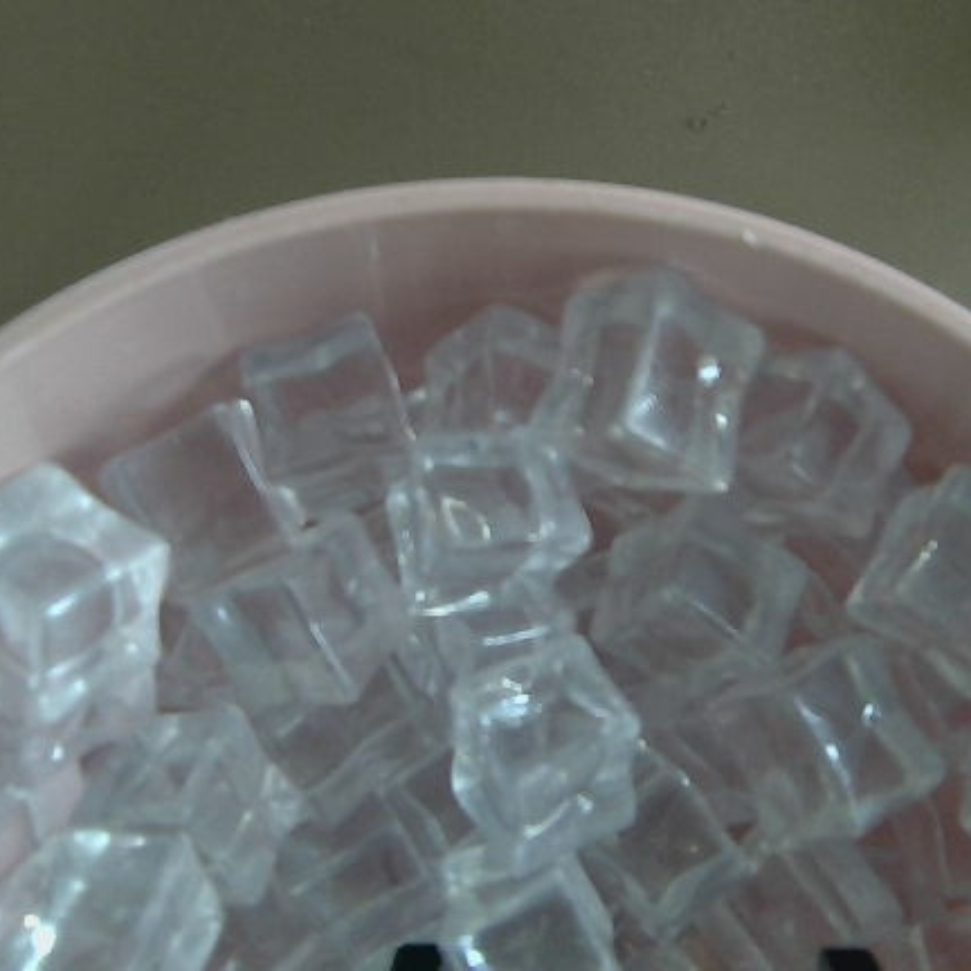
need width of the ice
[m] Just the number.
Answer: 0.03
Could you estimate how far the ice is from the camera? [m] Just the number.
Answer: 0.16
